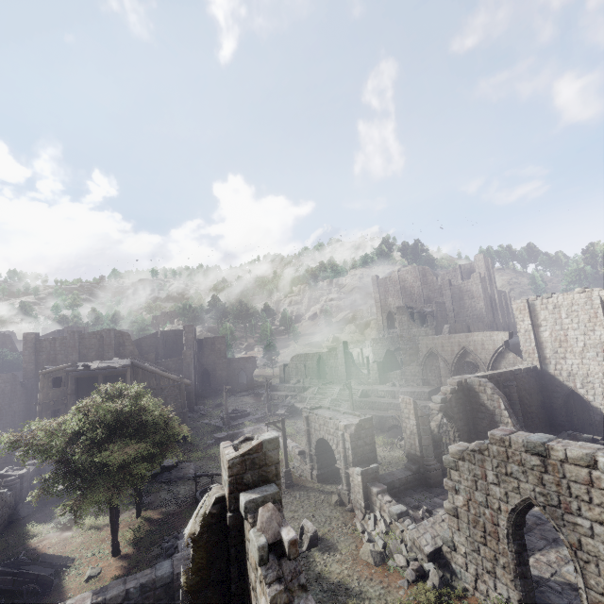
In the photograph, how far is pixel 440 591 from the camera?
38.6 ft

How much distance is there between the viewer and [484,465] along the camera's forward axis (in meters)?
11.1

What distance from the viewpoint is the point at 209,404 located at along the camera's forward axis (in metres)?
48.8

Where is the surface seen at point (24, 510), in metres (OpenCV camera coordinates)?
(-18.65, 13.96, 20.27)

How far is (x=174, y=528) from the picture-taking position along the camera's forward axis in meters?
17.5

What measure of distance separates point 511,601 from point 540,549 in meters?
4.13

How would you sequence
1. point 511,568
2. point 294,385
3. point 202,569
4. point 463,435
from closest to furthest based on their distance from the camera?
point 202,569, point 511,568, point 463,435, point 294,385

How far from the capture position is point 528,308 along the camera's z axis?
27.5 metres

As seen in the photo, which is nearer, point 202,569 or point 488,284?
point 202,569

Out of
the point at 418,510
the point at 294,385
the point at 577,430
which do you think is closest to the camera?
the point at 418,510

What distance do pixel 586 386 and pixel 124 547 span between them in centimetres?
3383

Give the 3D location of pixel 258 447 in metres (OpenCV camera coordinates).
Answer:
(-1.07, 3.55, 7.36)

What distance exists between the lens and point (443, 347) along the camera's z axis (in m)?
35.2

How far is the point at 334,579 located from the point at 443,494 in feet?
29.4

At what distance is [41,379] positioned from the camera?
26750 mm

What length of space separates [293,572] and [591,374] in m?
29.4

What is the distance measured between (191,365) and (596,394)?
4411 centimetres

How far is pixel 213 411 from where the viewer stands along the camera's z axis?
44.0 meters

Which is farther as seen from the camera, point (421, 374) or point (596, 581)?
point (421, 374)

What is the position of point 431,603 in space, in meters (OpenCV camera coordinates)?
(4.87, 11.32, 11.34)

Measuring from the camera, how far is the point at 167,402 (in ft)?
107

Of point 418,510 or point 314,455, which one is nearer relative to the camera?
point 418,510

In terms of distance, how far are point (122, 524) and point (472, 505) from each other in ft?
64.4
